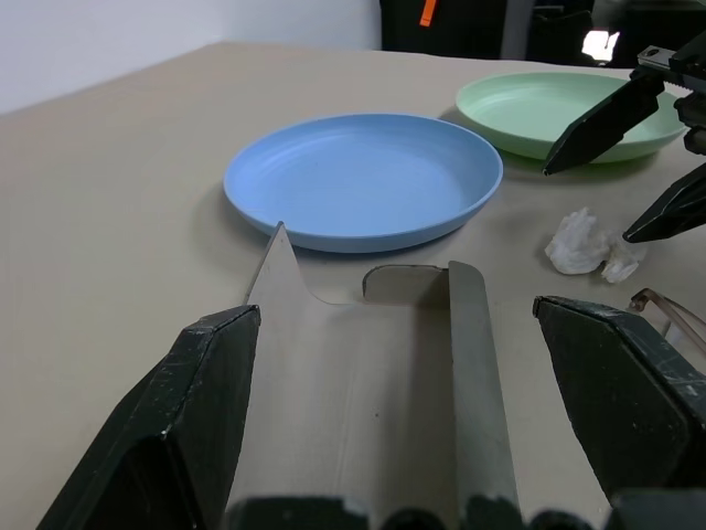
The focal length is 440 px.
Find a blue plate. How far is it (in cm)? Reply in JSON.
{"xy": [364, 176], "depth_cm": 32.5}
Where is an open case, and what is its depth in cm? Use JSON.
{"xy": [375, 387], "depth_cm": 18.4}
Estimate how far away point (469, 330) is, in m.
0.163
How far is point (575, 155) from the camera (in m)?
0.261
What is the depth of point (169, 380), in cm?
6.6
